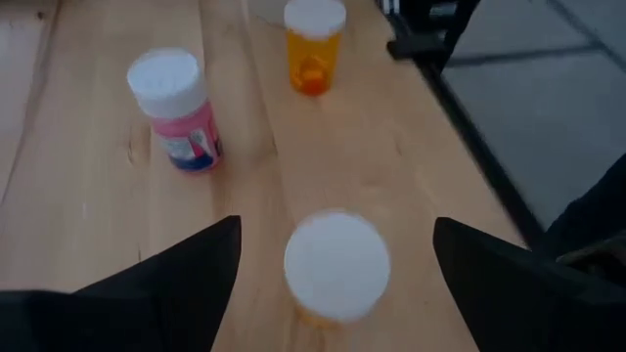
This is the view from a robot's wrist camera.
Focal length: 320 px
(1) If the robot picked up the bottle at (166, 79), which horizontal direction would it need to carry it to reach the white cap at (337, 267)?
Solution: right
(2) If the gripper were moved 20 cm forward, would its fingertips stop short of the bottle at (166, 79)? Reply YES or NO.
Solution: NO.
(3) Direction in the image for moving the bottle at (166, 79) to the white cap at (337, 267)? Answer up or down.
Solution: down
